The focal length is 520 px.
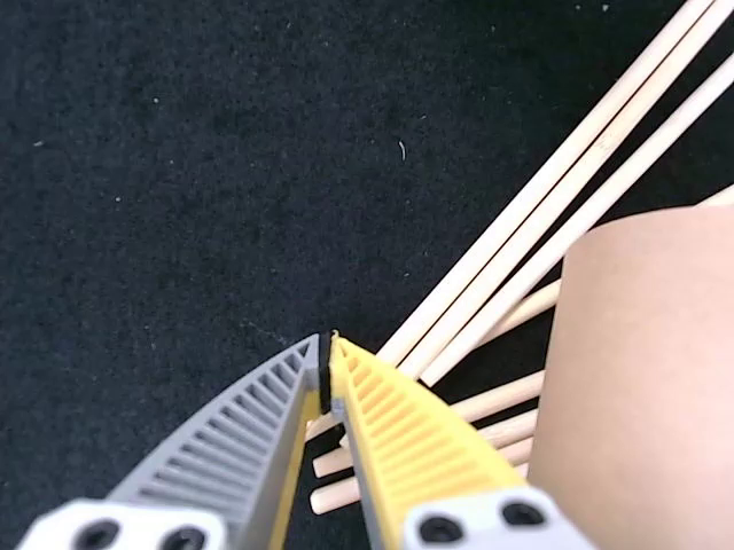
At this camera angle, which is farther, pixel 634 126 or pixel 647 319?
pixel 634 126

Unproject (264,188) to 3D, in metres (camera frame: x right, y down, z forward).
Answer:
(-0.024, -0.021, 0.137)

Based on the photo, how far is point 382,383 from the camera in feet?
0.355

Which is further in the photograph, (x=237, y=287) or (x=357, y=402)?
(x=237, y=287)

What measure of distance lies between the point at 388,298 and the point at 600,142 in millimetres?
70

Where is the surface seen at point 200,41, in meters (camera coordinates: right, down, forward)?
(-0.041, -0.060, 0.138)

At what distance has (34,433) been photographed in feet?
0.421

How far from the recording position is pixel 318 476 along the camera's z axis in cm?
13.1

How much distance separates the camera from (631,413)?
0.285 feet

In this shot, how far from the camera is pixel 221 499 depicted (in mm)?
79

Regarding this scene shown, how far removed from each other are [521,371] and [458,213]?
0.045 m

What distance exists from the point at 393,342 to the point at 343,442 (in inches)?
1.11

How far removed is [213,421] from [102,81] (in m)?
0.094

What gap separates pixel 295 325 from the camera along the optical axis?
0.442 feet

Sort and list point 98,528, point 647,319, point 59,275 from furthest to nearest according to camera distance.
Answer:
point 59,275
point 647,319
point 98,528

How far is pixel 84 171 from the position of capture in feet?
0.439

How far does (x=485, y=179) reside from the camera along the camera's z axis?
0.463ft

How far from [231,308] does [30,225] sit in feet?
0.178

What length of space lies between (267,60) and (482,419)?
111 mm

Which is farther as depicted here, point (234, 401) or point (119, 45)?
point (119, 45)

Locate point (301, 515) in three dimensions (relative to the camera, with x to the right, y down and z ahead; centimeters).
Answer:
(-1.3, 6.2, 13.2)

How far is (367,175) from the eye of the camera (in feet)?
0.455

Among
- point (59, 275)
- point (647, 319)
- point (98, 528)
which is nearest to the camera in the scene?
point (98, 528)
